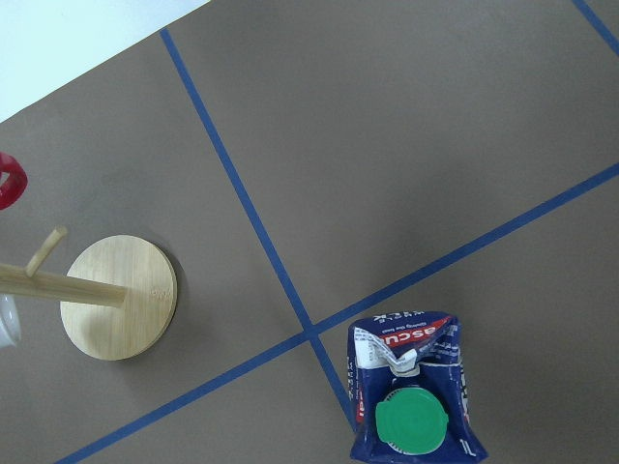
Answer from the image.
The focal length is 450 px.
How far does point (54, 16) lie from the point of view of this shot, in cm? Roughly is fine. Say it as you would aloud. Answer: Sixty-one centimetres.
Compute the depth of point (117, 390) in camera coordinates. I need it in cm. Roughly is fine. Say it as you would aloud. Answer: Forty-five centimetres.
What's the depth of point (228, 80) in this frame, in cm? Roughly is fine. Say it as you would aloud. Answer: Fifty centimetres.
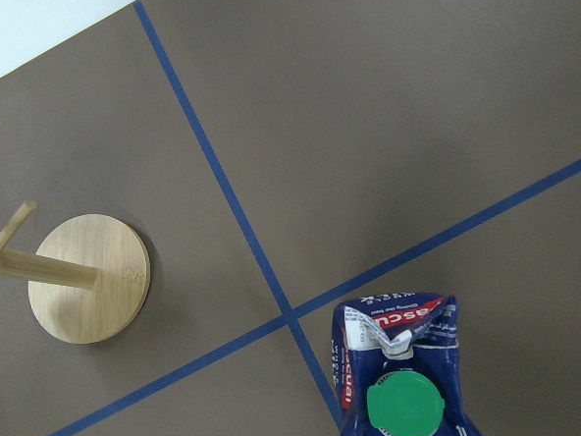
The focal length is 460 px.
How far does point (524, 391) lie from the point of view of this shot, in cm? Roughly is fine. Say it as you would aloud. Answer: Thirty-eight centimetres.
Compute the depth of point (334, 394) in camera coordinates. I need it in cm. Roughly is fine. Say it as you would aloud. Answer: Forty centimetres.
What's the depth of point (445, 227) in this frame, in cm? Roughly is fine. Say it as you would aloud. Answer: Forty-two centimetres.
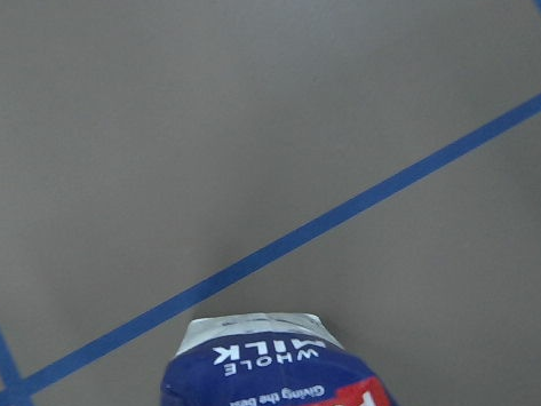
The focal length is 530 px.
How far does point (188, 18) lie from the point of view of this shot, in cm? Roughly is fine. Say it as you would aloud. Answer: Thirty-six centimetres.
Compute the depth of point (458, 403) in camera coordinates. I need it in cm. Roughly is fine. Say it as you would aloud. Answer: Thirty-four centimetres.
What's the depth of point (363, 16) in this frame, in cm? Roughly is fine. Say it as you would aloud. Answer: Thirty-eight centimetres.
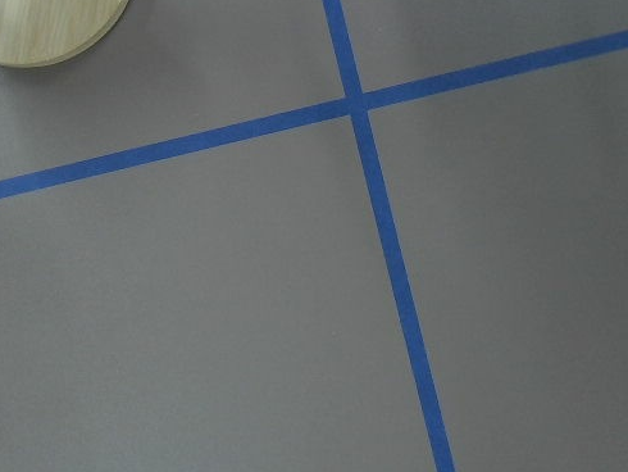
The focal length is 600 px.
How far does point (90, 362) lie from the point of view of this shot, in cm? Roughly is fine. Say it as you would aloud. Answer: Thirty-three centimetres.
Compute the depth of point (113, 463) in camera coordinates. I need it in cm. Roughly is fine. Say it as you would aloud. Answer: Thirty-three centimetres.
What's the depth of point (115, 408) in this frame, in cm? Roughly is fine. Say it as you would aloud. Answer: Thirty-three centimetres.
